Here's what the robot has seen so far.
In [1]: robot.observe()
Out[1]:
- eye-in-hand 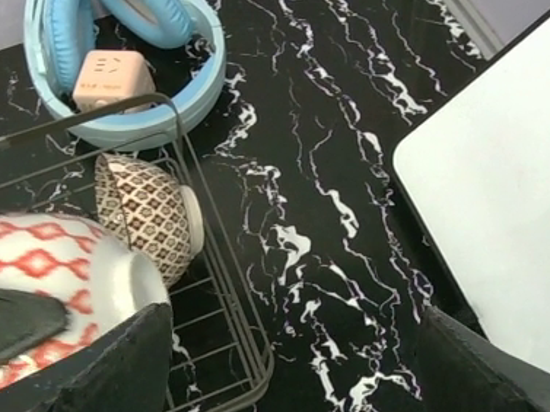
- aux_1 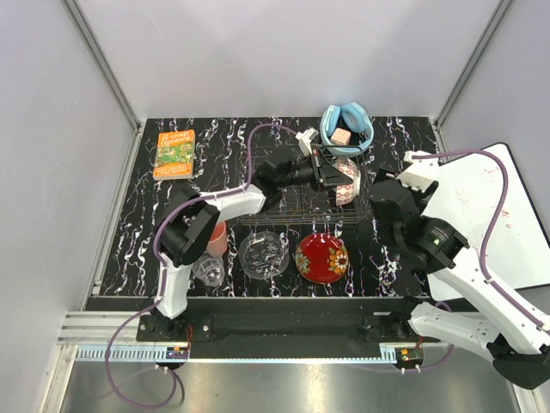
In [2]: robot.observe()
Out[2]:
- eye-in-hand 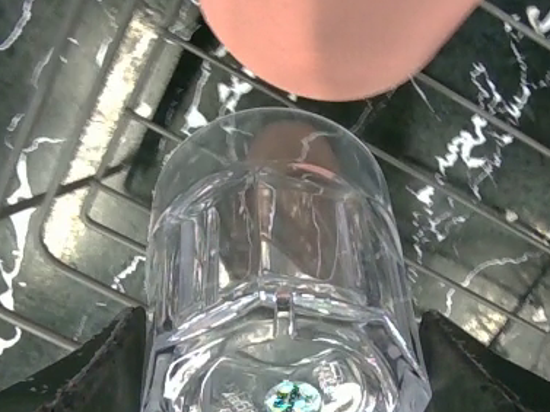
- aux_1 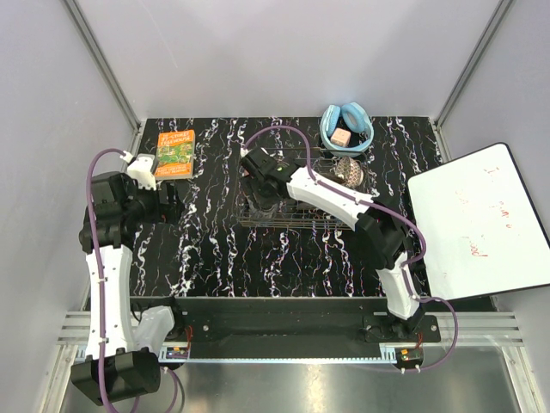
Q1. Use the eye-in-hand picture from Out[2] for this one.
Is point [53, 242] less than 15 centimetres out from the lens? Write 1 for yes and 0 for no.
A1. 0

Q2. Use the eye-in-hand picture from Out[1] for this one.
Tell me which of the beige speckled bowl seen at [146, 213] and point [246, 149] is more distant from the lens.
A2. point [246, 149]

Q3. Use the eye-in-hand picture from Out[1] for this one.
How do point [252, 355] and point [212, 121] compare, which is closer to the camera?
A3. point [252, 355]

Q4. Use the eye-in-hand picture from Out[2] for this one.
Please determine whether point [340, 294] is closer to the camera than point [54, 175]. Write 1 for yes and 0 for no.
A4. 1

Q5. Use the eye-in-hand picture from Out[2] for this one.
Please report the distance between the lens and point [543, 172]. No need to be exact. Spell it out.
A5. twenty-three centimetres

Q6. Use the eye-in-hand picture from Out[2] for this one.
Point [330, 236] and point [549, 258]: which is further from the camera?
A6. point [549, 258]

